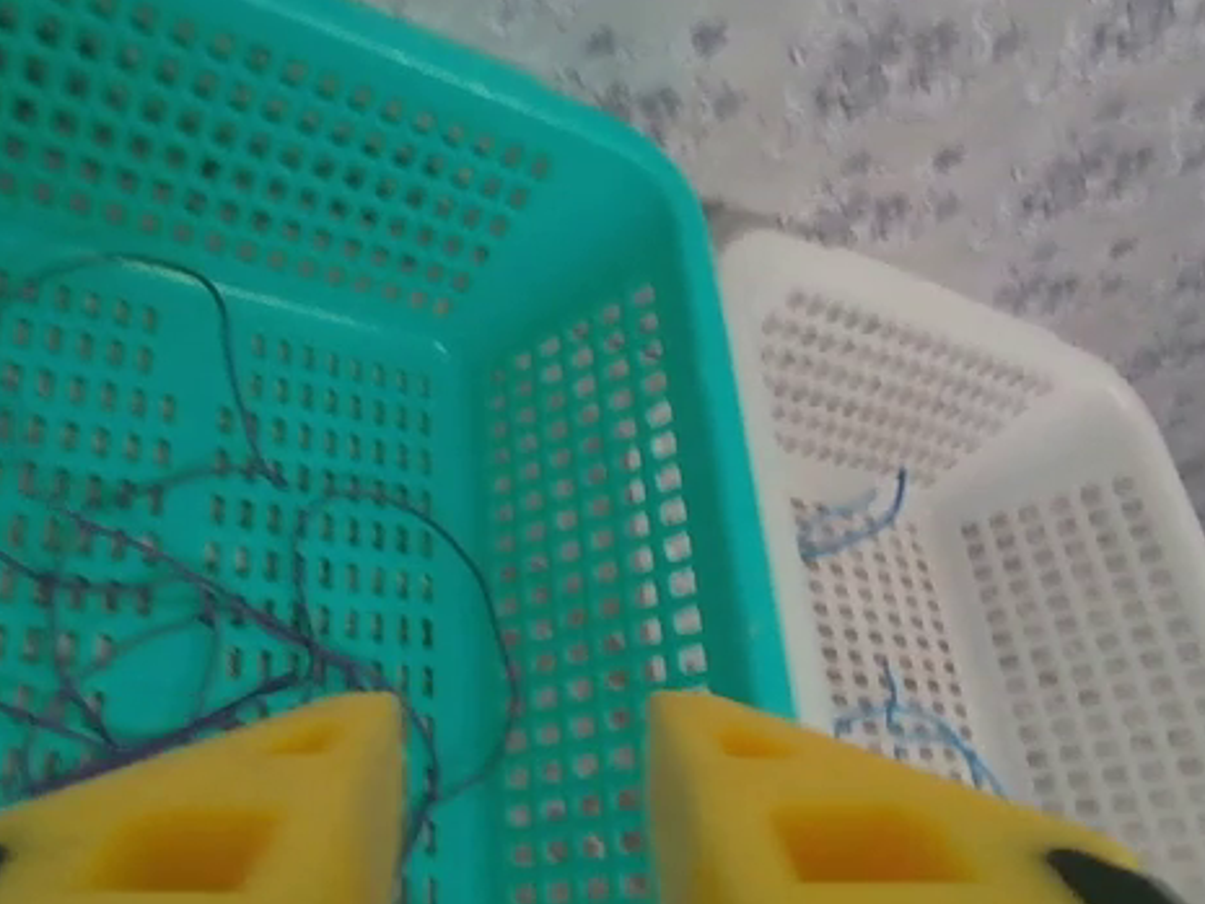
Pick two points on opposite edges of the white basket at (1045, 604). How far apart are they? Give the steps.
Actual size ≈ 16.5 cm
Opposite edges: (961, 732), (1139, 404)
Apparent size = sqrt((1139 - 961)^2 + (732 - 404)^2) = 373 px
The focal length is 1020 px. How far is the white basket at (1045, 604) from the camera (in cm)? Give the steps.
Depth = focal length * actual size / apparent size = 1020 * 16.5 / 373 = 45.1 cm
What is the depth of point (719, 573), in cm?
27.4
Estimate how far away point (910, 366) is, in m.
0.415
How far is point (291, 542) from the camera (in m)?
0.316
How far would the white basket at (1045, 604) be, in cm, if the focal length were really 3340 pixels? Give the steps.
Depth = focal length * actual size / apparent size = 3340 * 16.5 / 373 = 147.7 cm
